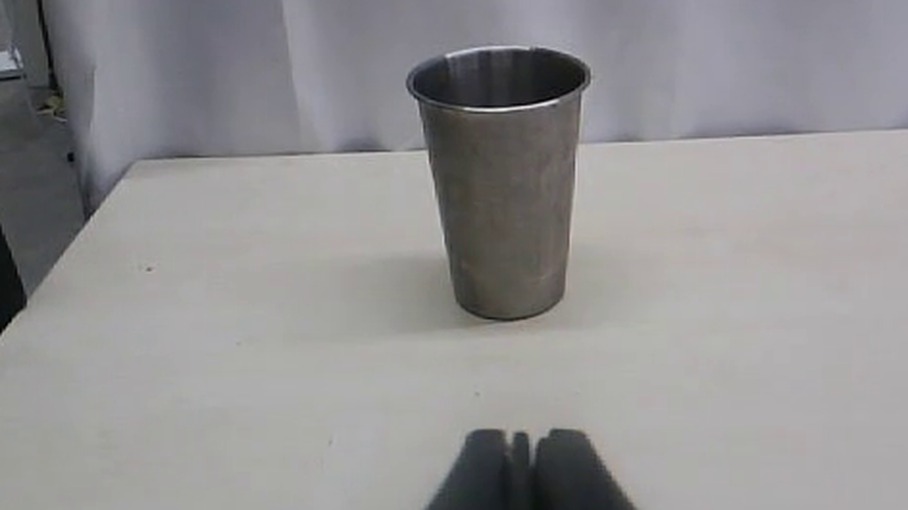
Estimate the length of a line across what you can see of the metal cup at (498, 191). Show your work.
Real span ≈ 14.4 cm
Endpoints: (498, 47), (498, 320)
Apparent span = 320 - 47 = 273 px
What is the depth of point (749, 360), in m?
0.459
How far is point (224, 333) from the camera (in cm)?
50.0
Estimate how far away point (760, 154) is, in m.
0.658
